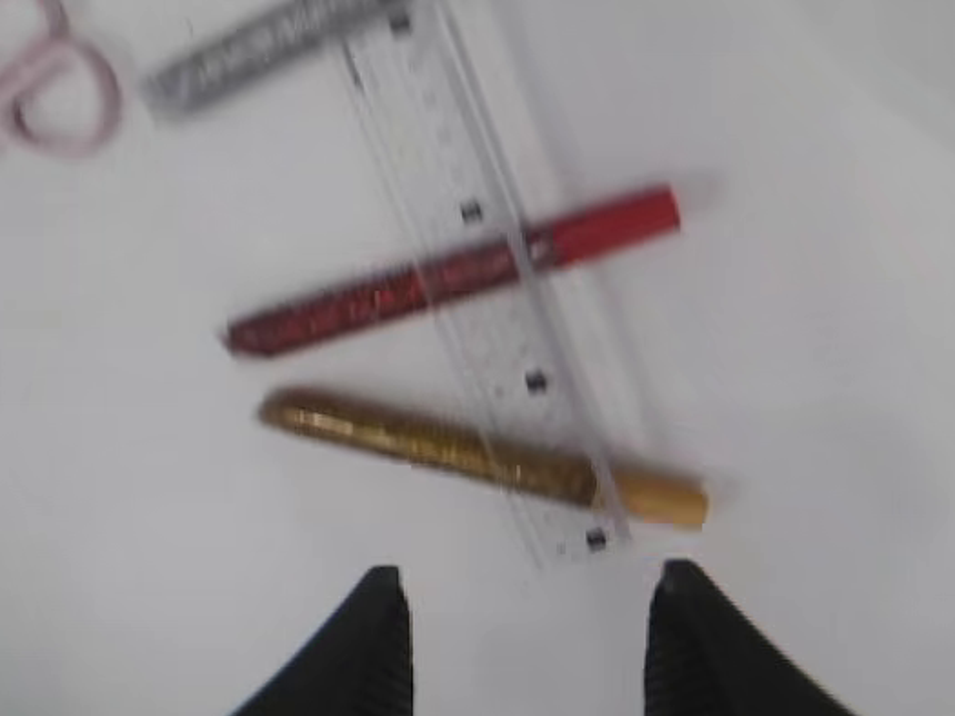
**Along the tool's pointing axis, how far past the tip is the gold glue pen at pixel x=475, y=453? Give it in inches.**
About 4.9 in along the axis.

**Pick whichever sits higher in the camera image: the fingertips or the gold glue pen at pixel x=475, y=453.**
The gold glue pen at pixel x=475, y=453 is higher in the camera image.

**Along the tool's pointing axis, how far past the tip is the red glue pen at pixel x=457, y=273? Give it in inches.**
About 5.3 in along the axis.

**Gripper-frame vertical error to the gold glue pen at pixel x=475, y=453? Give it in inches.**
Go 1.7 in down.

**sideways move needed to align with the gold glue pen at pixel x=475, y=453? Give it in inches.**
0.4 in left or so.

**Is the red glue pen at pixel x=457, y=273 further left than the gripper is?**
Yes.

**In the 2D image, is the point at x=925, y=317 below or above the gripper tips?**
The point at x=925, y=317 appears above the gripper tips in the 2D image.

